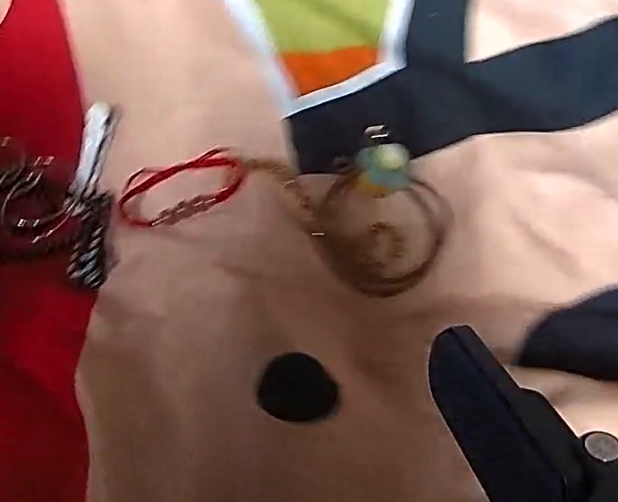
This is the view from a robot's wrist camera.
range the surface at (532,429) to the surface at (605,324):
15.9 centimeters.
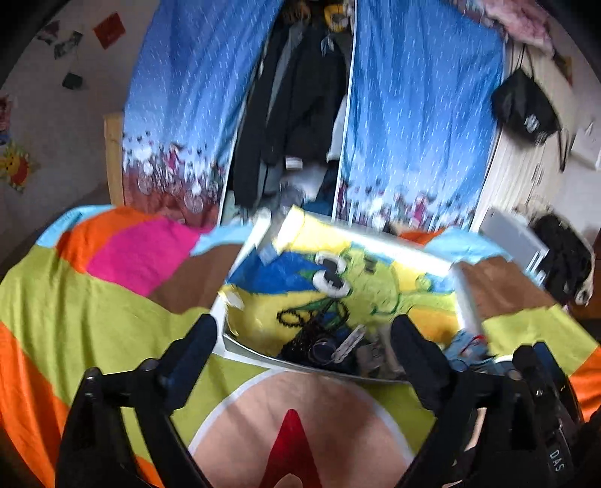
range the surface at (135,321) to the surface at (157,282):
8.6 centimeters.
